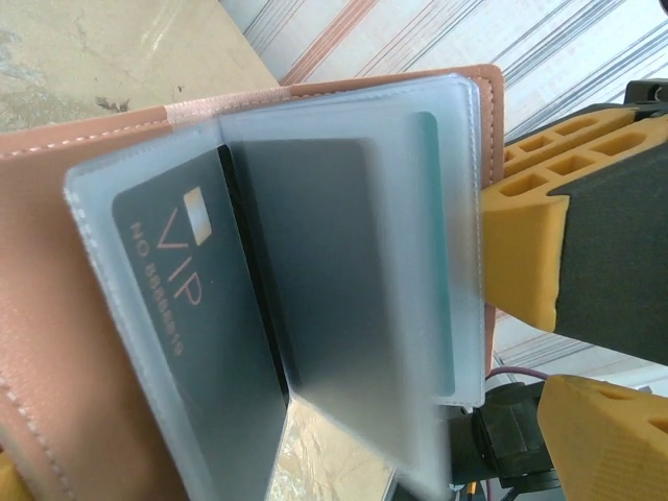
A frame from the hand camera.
Which is nearer to the camera, would you say: point <92, 313> or point <144, 85>? -> point <92, 313>
Camera-to-point <568, 456> range, in m? Just the number. -> 0.084
i need the depth for point <621, 154>
(Unit: m) Just the number. -> 0.091
